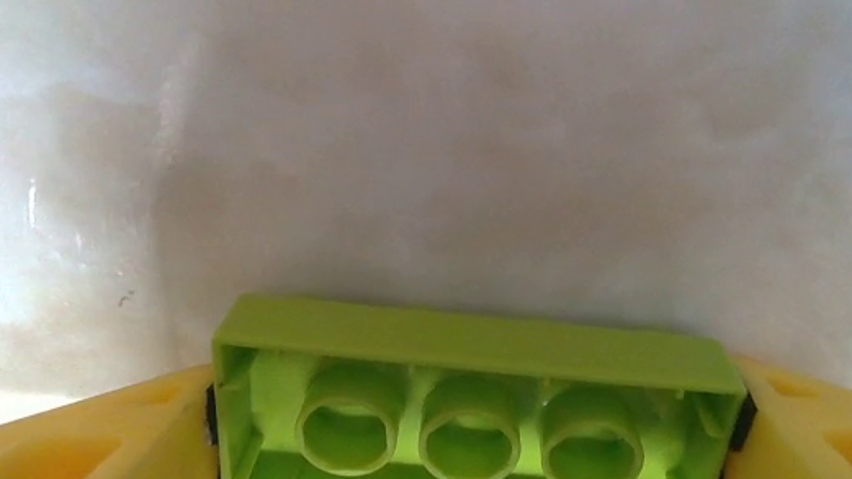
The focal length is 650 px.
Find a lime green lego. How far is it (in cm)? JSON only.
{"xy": [372, 420], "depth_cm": 8.9}
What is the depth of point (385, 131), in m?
0.08
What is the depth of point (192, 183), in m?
0.08
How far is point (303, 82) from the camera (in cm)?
7.9
